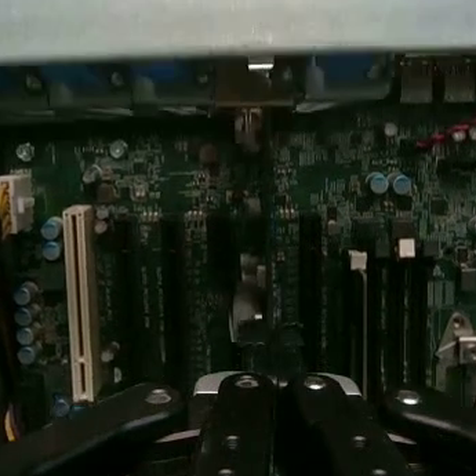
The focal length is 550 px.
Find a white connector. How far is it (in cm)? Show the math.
Position in the image: (14, 200)
Endpoints: (9, 175), (9, 233)
Size in the image = 233 - 175 = 58 px
True size ≈ 2.4 cm
Depth = focal length * true size / size in the image = 550 * 2.4 / 58 = 22.8 cm
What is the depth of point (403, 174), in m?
0.241
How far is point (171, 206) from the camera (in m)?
0.244
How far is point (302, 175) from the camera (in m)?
0.242
